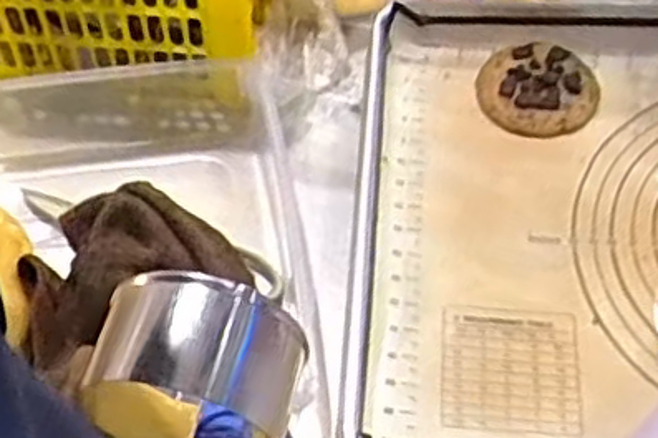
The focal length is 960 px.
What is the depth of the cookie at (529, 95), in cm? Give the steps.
Endpoints: (474, 89), (600, 89)
Physical span ≈ 9.5 cm
Apparent span = 600 - 474 = 126 px
Depth = focal length · physical span / apparent span = 960 · 9.5 / 126 = 72.4 cm
